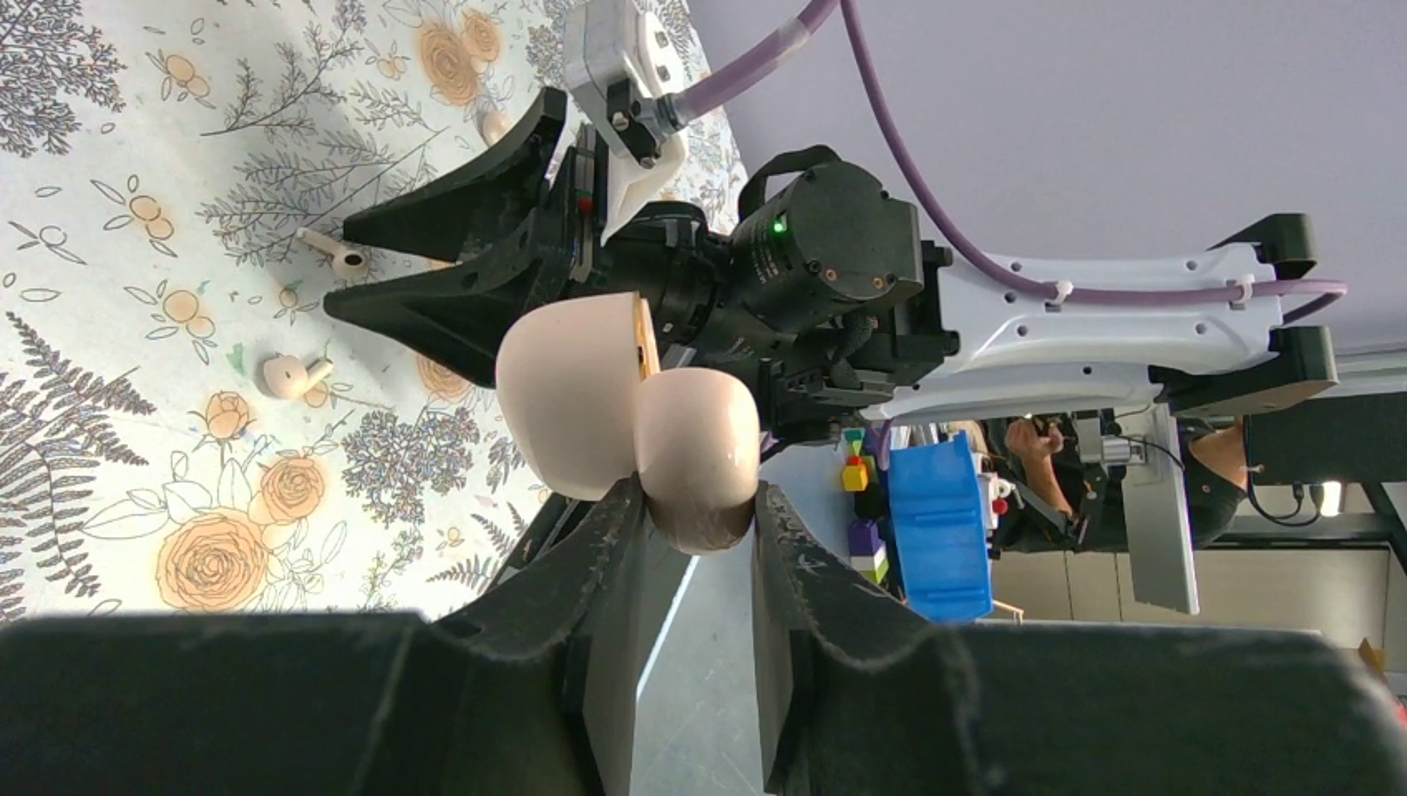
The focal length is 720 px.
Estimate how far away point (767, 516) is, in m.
0.12
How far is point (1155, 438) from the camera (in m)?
1.00
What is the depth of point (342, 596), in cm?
31.4
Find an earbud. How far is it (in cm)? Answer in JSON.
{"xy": [291, 380], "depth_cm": 29.3}
